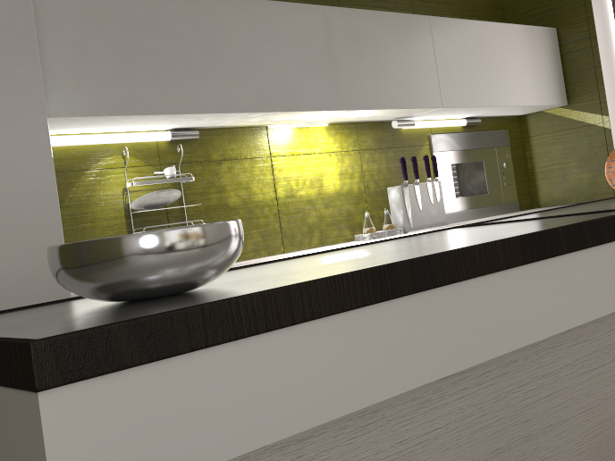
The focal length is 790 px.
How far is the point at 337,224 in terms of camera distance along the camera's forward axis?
11.7ft

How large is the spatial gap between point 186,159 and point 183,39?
1.73 feet

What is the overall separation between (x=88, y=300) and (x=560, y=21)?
3525mm

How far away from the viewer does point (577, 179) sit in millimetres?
4278

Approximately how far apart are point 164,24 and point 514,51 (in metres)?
2.01

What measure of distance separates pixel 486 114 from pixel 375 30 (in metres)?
1.09

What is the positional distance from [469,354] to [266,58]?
1.91 meters

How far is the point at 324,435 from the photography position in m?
1.37

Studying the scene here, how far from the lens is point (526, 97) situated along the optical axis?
401 centimetres

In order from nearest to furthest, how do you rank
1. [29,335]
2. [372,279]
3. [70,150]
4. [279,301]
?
[29,335] < [279,301] < [372,279] < [70,150]

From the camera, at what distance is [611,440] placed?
193cm

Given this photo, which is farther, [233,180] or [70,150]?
[233,180]

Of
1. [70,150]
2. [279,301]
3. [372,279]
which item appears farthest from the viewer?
[70,150]

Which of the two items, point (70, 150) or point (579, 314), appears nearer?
point (579, 314)

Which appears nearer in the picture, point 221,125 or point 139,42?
point 139,42

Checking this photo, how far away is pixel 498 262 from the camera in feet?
4.49

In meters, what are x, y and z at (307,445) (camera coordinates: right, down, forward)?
(0.00, 0.36, 1.34)

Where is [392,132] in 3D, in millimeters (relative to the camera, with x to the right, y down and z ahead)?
(417, -478, 3839)

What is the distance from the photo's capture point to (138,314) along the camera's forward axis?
104 cm

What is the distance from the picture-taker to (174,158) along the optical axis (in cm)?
307

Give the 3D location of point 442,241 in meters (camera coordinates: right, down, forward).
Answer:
(0.29, 0.02, 1.68)

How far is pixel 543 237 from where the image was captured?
1.46m

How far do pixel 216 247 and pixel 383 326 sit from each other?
28 cm
